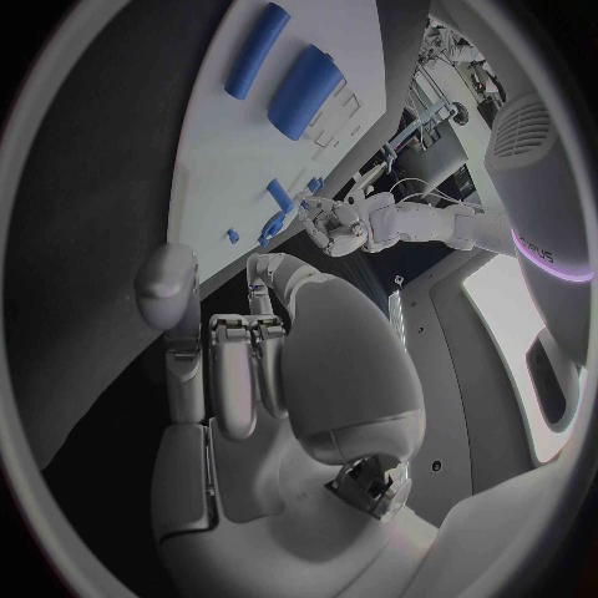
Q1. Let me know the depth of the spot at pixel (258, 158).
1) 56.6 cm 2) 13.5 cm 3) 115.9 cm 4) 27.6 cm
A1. 2) 13.5 cm

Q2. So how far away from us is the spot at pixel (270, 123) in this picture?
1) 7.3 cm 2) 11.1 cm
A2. 2) 11.1 cm

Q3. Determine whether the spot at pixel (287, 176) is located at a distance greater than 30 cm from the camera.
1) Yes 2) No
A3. 2) No

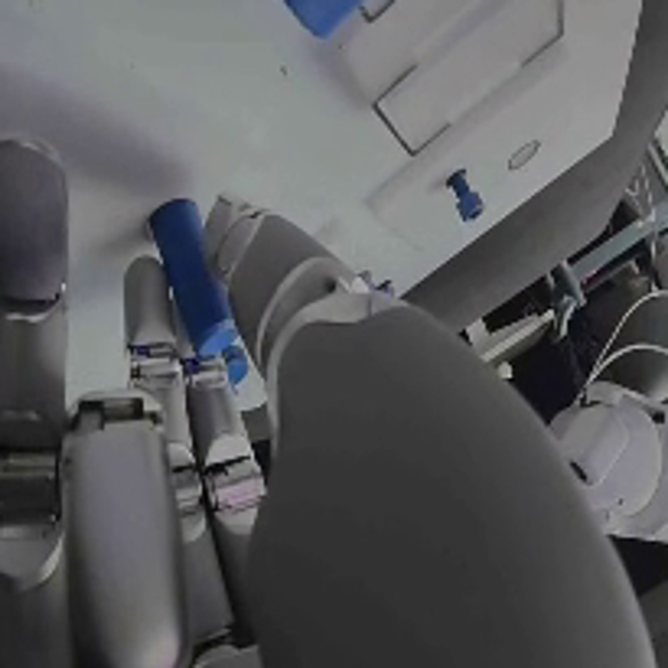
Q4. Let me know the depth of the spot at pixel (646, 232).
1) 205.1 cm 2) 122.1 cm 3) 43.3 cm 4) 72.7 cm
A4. 2) 122.1 cm

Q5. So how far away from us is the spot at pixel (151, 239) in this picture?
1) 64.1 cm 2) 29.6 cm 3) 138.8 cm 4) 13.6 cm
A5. 4) 13.6 cm

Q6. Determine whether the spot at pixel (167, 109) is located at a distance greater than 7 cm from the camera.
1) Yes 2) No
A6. 1) Yes

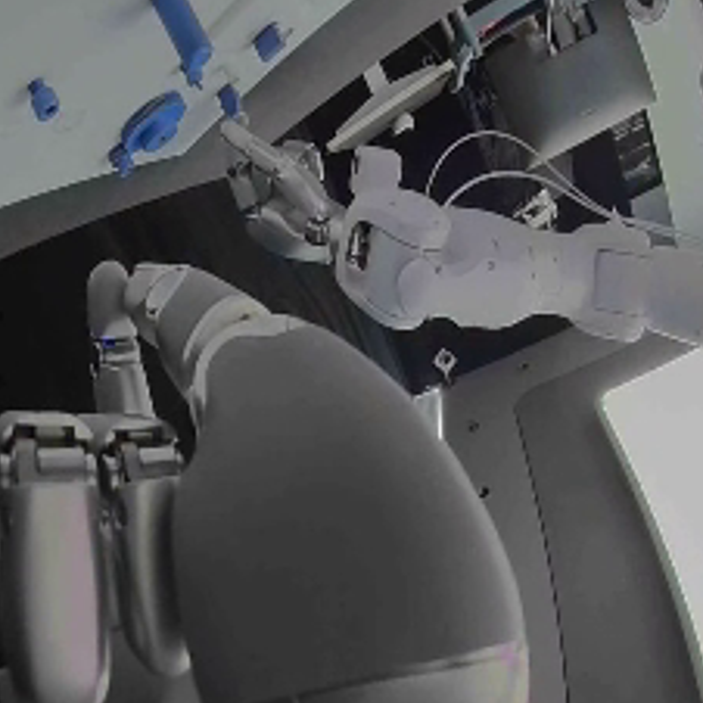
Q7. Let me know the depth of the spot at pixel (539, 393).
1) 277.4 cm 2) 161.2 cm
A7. 1) 277.4 cm

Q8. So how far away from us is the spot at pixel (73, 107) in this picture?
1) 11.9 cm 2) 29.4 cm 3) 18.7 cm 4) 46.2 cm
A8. 3) 18.7 cm

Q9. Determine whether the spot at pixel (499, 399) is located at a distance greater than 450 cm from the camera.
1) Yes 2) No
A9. 2) No

